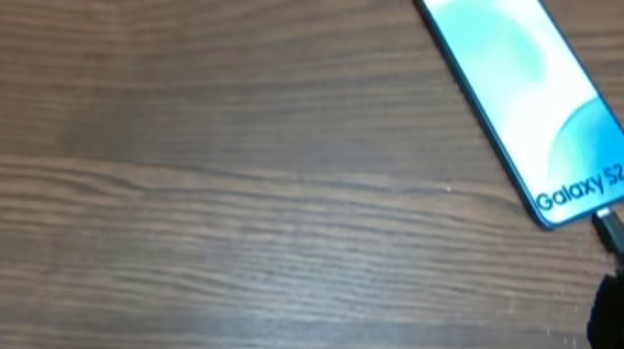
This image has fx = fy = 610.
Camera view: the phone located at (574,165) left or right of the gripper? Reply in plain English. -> Relative to the gripper, the phone located at (574,165) is on the right.
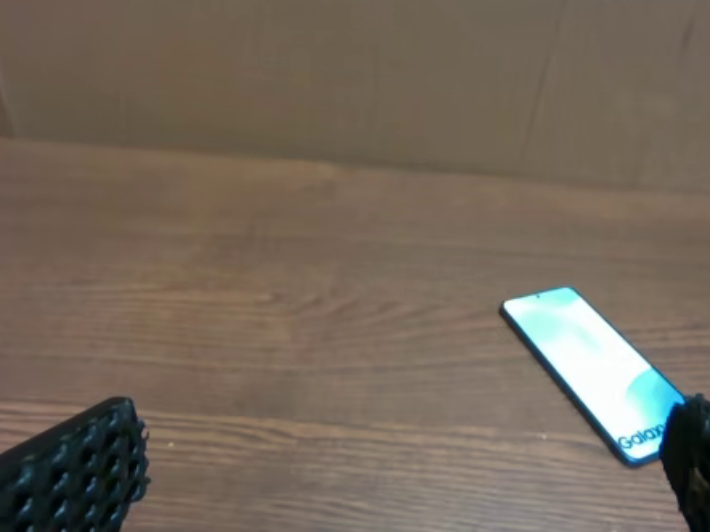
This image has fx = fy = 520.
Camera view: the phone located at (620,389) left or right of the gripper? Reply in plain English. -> Relative to the gripper, the phone located at (620,389) is on the right.
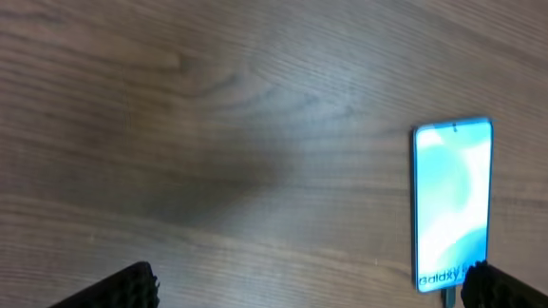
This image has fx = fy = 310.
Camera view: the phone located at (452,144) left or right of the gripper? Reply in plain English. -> Relative to the gripper, the phone located at (452,144) is on the right.
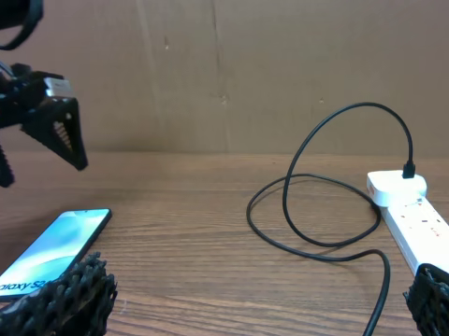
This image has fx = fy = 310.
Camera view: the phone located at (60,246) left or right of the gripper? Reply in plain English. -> Relative to the gripper, the phone located at (60,246) is on the left.
